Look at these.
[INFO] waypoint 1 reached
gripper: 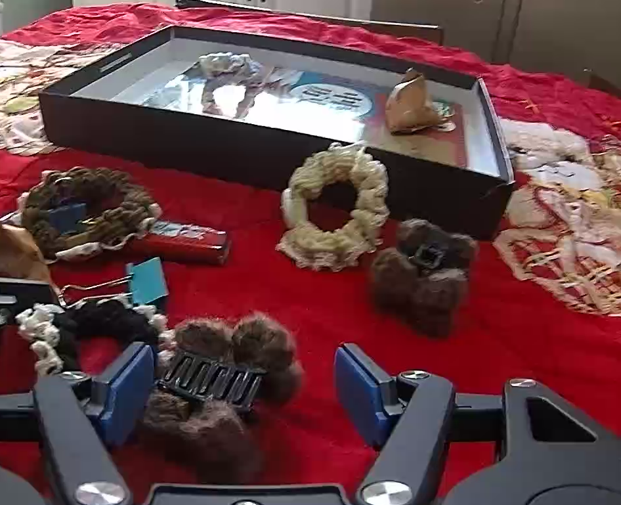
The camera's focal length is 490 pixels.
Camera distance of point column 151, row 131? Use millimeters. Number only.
295
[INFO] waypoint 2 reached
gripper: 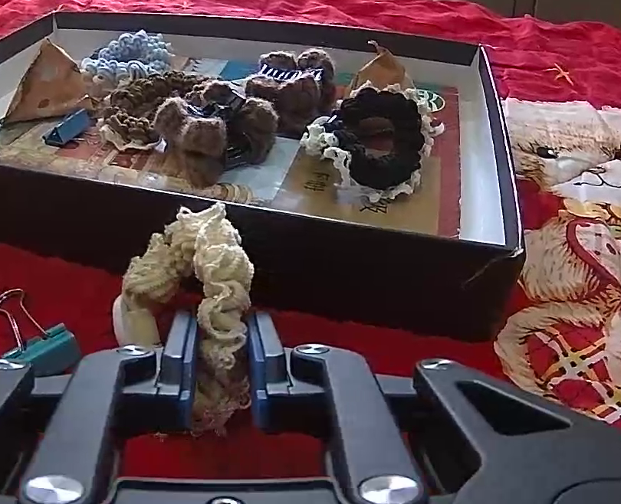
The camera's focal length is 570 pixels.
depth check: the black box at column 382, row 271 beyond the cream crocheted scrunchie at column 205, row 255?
Yes.
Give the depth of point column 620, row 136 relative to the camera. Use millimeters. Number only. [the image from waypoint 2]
328
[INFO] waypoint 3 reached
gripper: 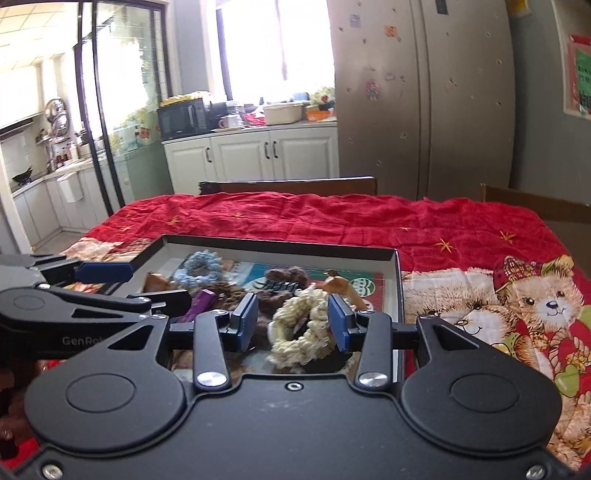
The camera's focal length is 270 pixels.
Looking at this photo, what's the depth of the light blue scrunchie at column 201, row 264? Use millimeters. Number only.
327
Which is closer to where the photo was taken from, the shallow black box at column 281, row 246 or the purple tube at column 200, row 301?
purple tube
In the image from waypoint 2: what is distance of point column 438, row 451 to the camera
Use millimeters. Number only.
80
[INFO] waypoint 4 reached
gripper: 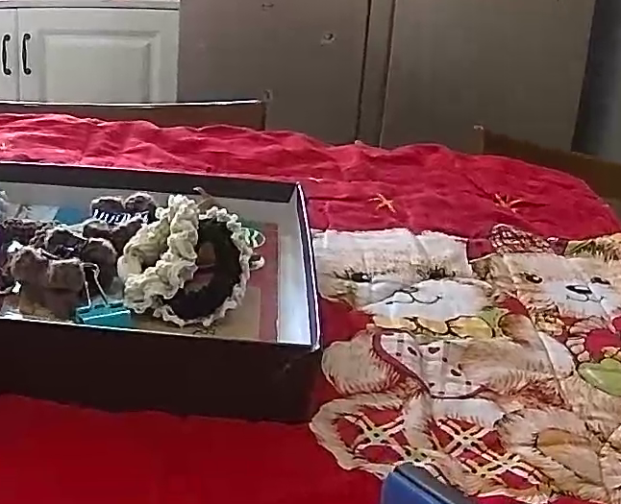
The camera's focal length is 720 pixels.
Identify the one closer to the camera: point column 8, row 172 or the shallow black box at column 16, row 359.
shallow black box at column 16, row 359
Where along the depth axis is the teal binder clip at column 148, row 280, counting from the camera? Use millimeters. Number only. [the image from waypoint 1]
215
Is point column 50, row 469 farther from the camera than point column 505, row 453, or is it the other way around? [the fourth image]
point column 505, row 453
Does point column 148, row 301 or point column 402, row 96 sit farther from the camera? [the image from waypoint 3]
point column 402, row 96
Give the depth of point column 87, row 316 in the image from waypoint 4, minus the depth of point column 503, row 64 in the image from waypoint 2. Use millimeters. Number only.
-59
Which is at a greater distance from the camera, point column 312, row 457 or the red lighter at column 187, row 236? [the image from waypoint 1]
red lighter at column 187, row 236
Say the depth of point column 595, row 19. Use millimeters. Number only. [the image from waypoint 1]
1180
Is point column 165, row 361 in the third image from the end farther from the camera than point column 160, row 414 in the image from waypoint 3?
Yes.
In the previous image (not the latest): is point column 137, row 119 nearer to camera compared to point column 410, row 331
No.
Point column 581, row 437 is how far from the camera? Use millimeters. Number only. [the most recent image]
339
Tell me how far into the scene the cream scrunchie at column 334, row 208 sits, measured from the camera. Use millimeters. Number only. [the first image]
291
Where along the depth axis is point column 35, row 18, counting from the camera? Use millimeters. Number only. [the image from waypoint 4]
1758
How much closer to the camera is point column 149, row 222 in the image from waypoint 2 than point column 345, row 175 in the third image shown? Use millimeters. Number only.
1126
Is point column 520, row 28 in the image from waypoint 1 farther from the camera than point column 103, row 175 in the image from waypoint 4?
Yes.
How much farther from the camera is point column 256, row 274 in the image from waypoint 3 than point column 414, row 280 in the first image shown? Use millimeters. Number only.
110
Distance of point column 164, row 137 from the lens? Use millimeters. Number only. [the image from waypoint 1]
296
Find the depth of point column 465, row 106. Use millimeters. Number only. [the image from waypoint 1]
436
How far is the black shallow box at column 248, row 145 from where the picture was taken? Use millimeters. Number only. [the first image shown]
286
